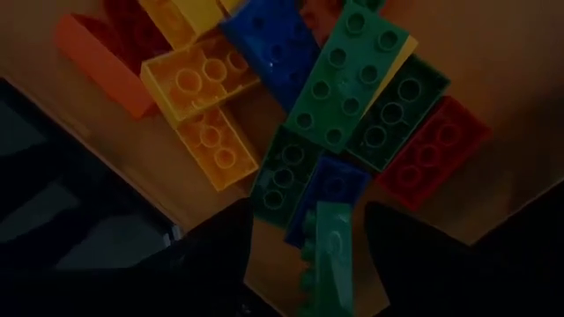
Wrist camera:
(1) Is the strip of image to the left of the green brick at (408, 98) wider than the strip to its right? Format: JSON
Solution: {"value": "yes"}
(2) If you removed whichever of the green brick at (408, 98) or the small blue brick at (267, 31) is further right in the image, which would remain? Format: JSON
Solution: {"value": "the small blue brick"}
